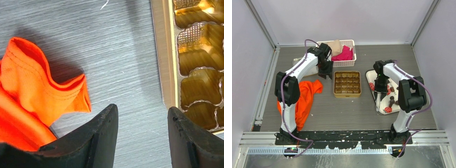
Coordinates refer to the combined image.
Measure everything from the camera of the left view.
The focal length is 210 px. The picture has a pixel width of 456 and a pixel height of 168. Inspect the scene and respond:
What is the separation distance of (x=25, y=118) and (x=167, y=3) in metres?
0.19

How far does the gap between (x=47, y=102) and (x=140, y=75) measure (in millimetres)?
101

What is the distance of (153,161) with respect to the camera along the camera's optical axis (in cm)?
34.6

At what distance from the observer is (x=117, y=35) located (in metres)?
0.21

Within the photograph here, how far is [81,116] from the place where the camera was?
0.884 feet

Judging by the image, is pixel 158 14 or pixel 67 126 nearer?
pixel 158 14

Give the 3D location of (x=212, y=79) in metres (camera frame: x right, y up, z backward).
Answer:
(0.106, 0.005, -0.206)

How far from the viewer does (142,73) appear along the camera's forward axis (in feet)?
0.78

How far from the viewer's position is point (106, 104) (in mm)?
261

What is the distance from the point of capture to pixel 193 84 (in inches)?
8.60

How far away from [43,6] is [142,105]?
6.16 inches

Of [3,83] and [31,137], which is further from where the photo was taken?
[31,137]

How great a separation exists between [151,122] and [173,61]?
0.14 metres

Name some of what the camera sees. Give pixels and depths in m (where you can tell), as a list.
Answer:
- gold tin (160, 53)
- orange cloth (13, 92): 0.222 m

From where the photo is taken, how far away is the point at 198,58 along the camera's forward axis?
0.19 m

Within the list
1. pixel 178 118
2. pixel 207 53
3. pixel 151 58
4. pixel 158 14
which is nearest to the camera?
pixel 178 118

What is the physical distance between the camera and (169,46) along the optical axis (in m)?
0.16

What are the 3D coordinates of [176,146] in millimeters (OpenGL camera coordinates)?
(31, -30, -98)
